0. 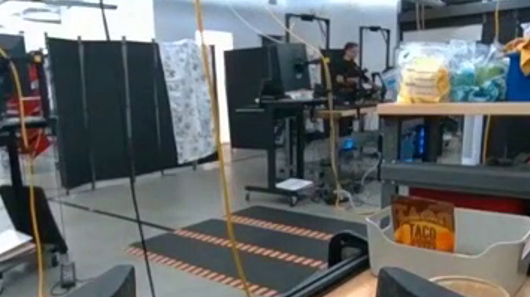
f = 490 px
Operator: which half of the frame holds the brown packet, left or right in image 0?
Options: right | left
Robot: right
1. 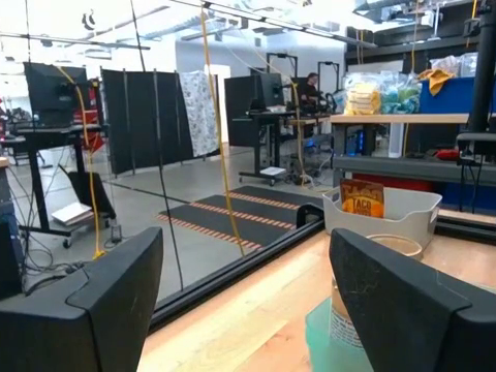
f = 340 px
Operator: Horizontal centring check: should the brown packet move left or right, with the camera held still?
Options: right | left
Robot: left
